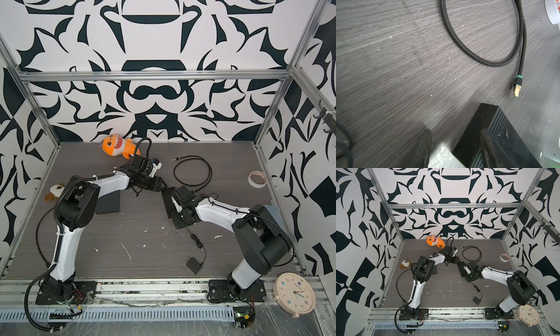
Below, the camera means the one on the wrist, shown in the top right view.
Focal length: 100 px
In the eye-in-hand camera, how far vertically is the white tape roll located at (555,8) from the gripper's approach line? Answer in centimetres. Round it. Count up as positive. 13
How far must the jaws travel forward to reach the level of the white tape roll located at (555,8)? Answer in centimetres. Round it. 29
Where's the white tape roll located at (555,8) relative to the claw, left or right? right
